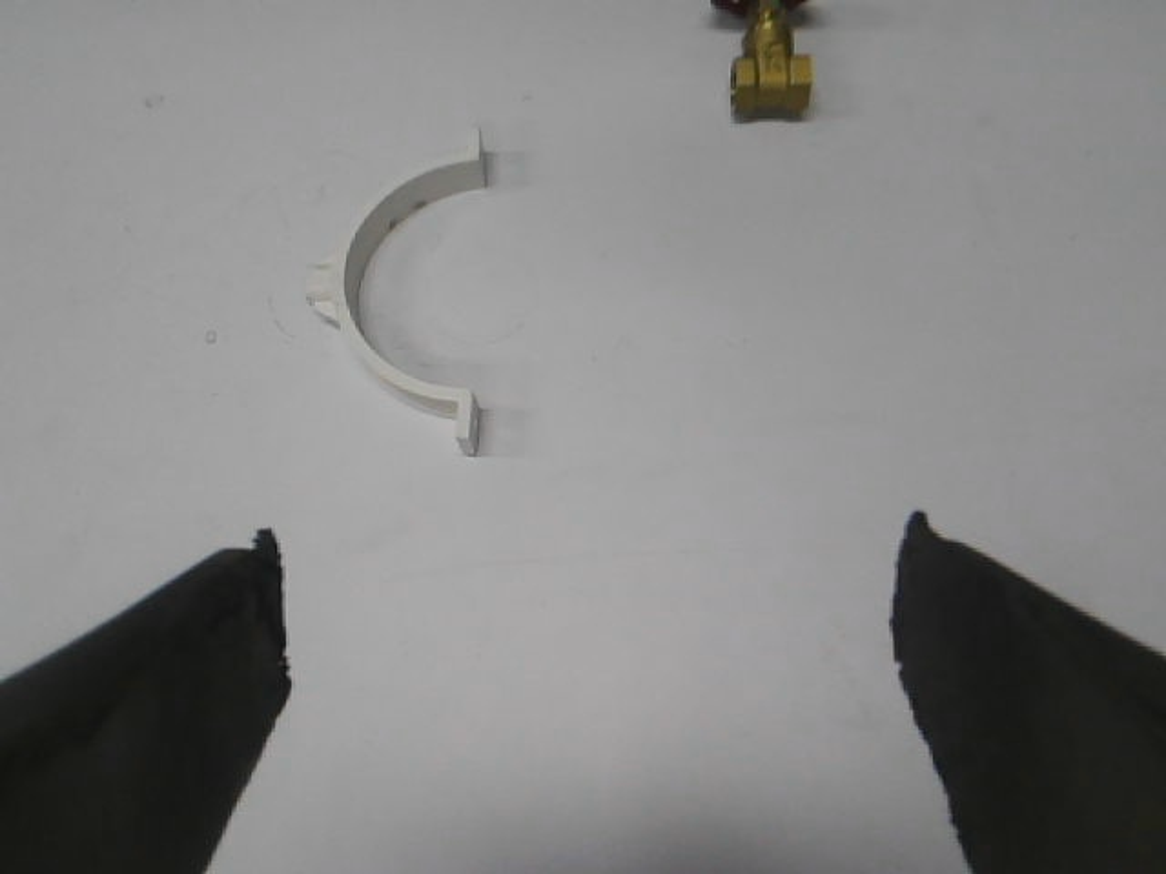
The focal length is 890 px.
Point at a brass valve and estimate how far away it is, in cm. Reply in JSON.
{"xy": [771, 77], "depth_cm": 40.4}
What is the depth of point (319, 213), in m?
0.409
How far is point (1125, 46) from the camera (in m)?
0.427
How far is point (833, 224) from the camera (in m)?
0.393
